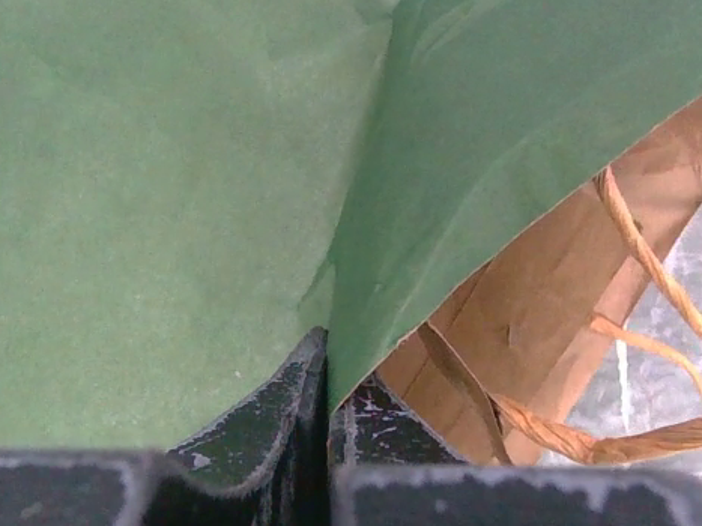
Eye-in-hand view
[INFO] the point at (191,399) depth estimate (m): 0.196
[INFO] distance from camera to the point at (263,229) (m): 0.203
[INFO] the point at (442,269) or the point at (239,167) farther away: point at (239,167)
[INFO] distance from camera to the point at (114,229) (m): 0.211
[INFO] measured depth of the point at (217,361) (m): 0.196
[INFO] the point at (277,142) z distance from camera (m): 0.207
